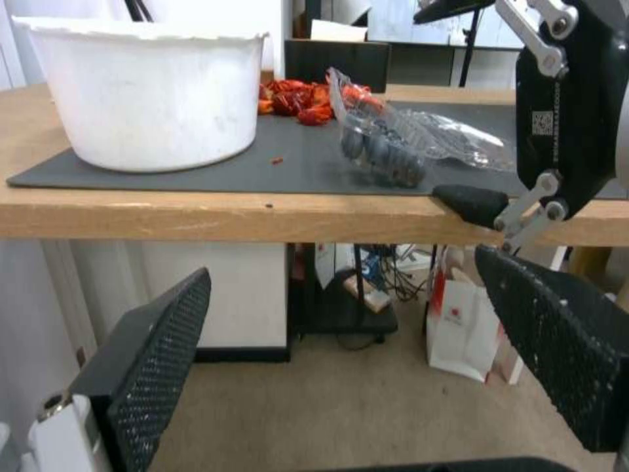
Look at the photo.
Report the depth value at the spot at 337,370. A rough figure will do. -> approx. 1160 mm
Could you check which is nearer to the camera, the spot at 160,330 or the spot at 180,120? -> the spot at 160,330
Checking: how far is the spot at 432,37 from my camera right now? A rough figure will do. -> approx. 2438 mm
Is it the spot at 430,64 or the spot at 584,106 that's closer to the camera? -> the spot at 584,106
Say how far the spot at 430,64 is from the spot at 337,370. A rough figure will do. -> approx. 2257 mm
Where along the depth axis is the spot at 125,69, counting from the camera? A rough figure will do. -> approx. 244 mm
